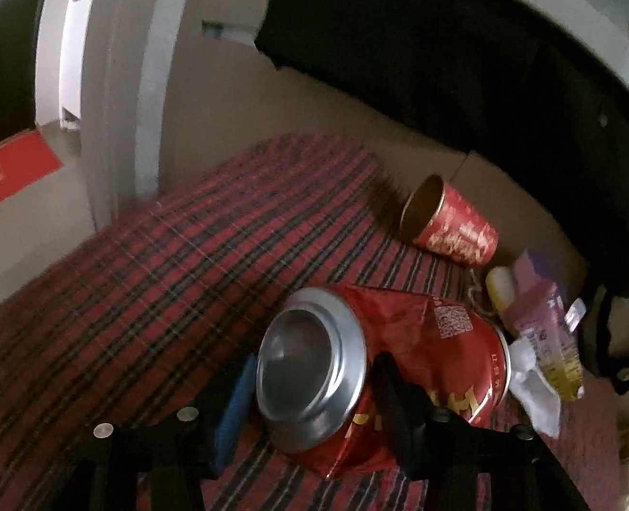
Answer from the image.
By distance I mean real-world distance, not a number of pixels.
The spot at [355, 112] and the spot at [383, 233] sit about 6.4 inches from each other.
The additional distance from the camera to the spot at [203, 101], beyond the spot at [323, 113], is 2.9 inches.
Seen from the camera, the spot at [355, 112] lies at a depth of 12.5 inches.
